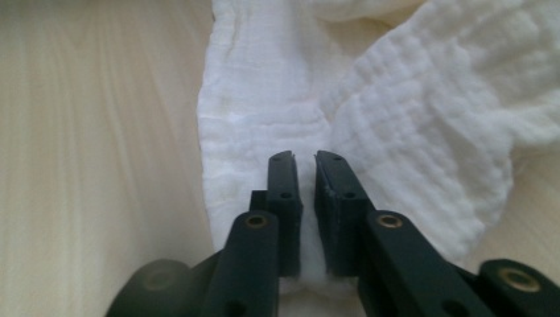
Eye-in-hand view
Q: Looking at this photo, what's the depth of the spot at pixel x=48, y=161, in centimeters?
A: approximately 13.8 cm
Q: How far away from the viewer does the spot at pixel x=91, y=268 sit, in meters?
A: approximately 0.109 m
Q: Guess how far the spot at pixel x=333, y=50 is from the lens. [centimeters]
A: approximately 16.5 cm
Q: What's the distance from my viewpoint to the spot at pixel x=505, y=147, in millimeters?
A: approximately 88 mm
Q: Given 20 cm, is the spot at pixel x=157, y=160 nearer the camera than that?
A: yes
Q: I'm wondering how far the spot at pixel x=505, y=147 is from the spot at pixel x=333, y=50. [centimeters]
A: approximately 10.4 cm
